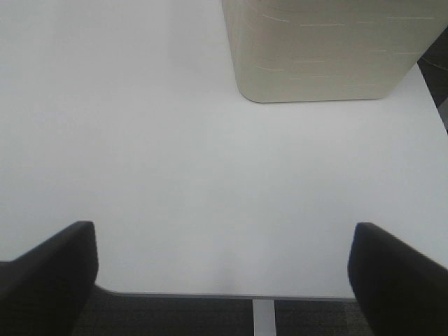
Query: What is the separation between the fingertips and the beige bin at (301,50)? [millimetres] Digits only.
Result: 303
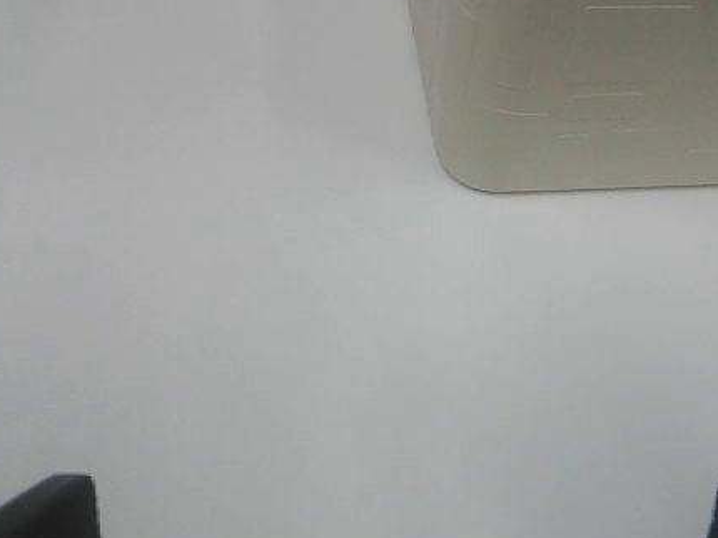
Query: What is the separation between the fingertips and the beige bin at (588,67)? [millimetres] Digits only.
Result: 303
